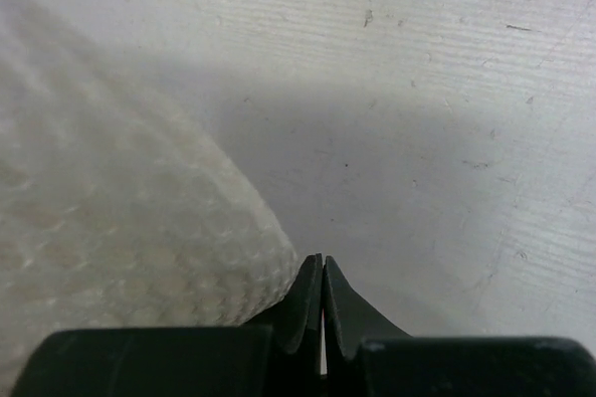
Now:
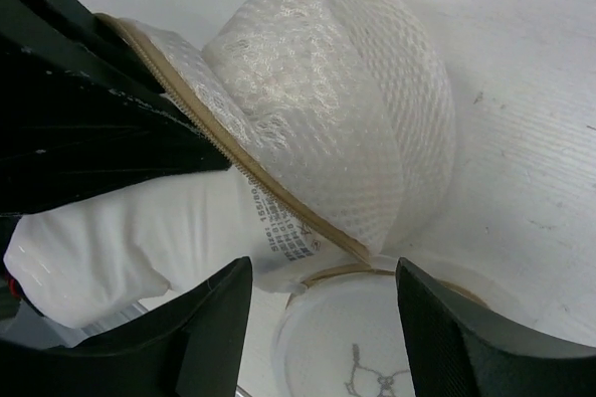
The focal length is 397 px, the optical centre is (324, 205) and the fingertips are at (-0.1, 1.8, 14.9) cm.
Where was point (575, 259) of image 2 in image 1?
[522, 196]
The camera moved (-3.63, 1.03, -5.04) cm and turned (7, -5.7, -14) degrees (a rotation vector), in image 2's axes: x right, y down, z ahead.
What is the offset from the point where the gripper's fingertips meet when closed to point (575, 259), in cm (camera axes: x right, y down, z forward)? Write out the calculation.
In image 1: (522, 196)
Lens distortion: small
Corrected for the turn = (522, 196) rotated by (-7, 5.7, 14) degrees = (566, 302)
Disparity in y = 302 − 259 = 43 px
Pixels from centre = 302 − 205 = 97 px
Depth = (focal length × move down − pixels from centre × move ahead) / disparity = (397 × 1.03 − 97 × (-5.04)) / 43 = (408.91 − (-488.88)) / 43 = 897.79 / 43 = 20.9 cm
Right of the camera ≈ 13.4 cm
Down from the camera ≈ 2.9 cm
Offset = (right, down, depth) − fingertips = (13.4, 2.9, 20.9) − (-0.1, 1.8, 14.9) = (13.5, 1.1, 6.0) cm
Between the fingers? no
